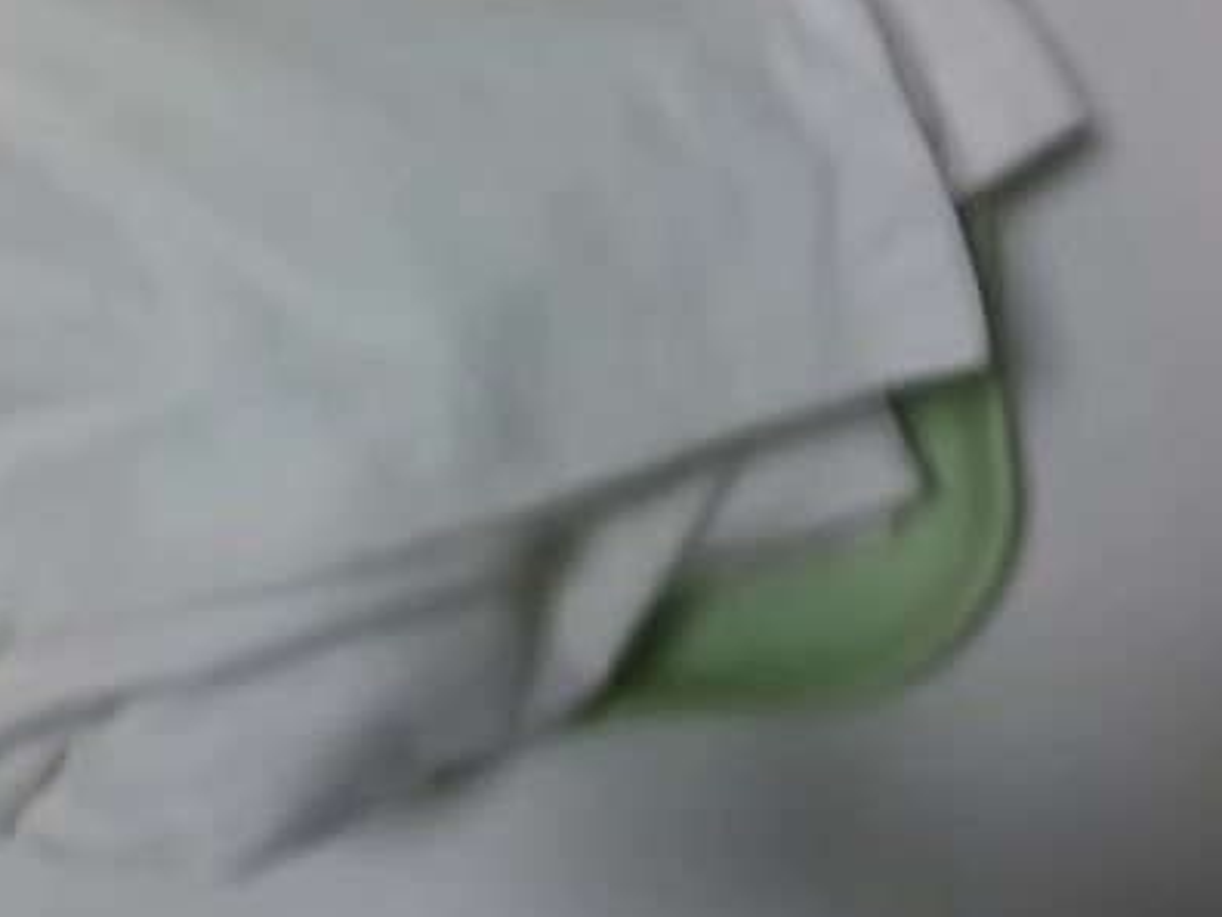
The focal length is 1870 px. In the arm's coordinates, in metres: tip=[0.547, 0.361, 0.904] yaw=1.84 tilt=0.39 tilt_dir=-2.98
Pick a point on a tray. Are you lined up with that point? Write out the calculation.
Tray: pixel (874, 619)
Where the gripper would land: (413, 570)
Error right in the image ≈ 0.074 m
Error up in the image ≈ -0.014 m
Image right, in the arm's axes = (cos(yaw), sin(yaw)) = (cos(1.84), sin(1.84)) = (-0.266, 0.964)
Image up, in the arm's axes = (-sin(yaw), cos(yaw)) = (-0.964, -0.266)
Move = error right * image right + error up * image up = 0.074 * (-0.266, 0.964) + (-0.014) * (-0.964, -0.266) = (-0.006, 0.075) m
Target = tip + move = (0.547, 0.361) + (-0.006, 0.075) = (0.541, 0.436) m
Distance to move = sqrt((-0.006)^2 + 0.075^2) = 0.075 m
Lined up (within 0.02 m)? 0.075 >= 0.02, so no
